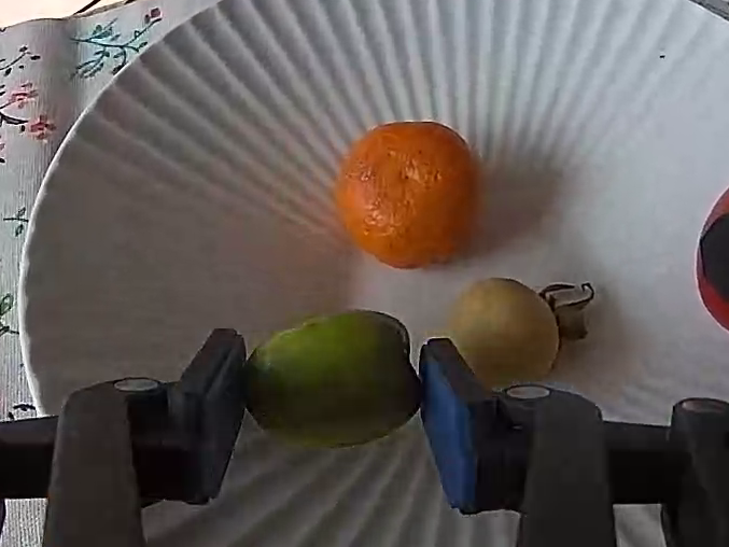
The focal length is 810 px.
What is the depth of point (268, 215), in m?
0.21
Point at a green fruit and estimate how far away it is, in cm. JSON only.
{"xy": [330, 377], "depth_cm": 13.8}
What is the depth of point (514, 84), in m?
0.23
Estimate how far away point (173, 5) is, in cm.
28.8
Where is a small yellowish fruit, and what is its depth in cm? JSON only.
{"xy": [502, 332], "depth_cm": 17.1}
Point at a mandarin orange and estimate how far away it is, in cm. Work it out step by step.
Position in the image: (408, 193)
Endpoints: (333, 194), (480, 194)
Apparent span = 480 − 333 = 147 px
True span ≈ 3.6 cm
Distance from the camera = focal length × true span / apparent span = 810 × 3.6 / 147 = 19.8 cm
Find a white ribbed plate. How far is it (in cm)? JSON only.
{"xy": [247, 100], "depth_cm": 22.1}
